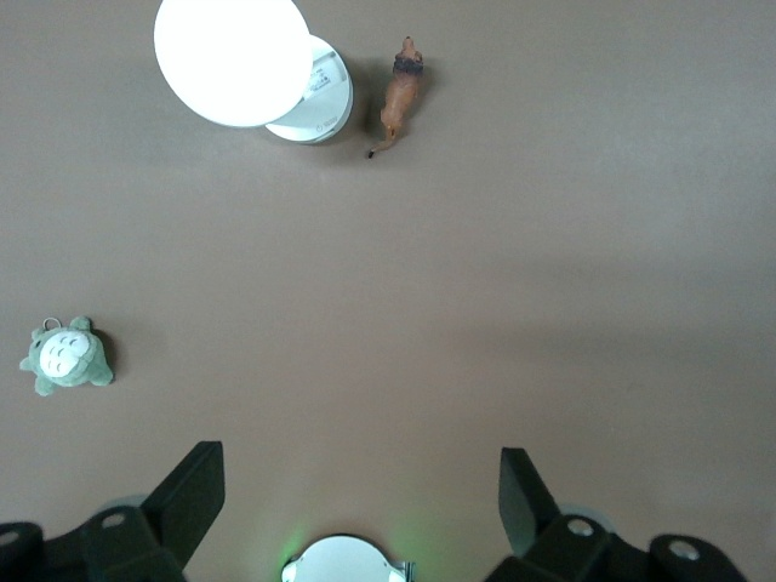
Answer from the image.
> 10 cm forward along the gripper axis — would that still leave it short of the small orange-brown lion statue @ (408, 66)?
Yes
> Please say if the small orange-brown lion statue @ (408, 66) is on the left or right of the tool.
Right
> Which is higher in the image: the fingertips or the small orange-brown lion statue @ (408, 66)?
The small orange-brown lion statue @ (408, 66)
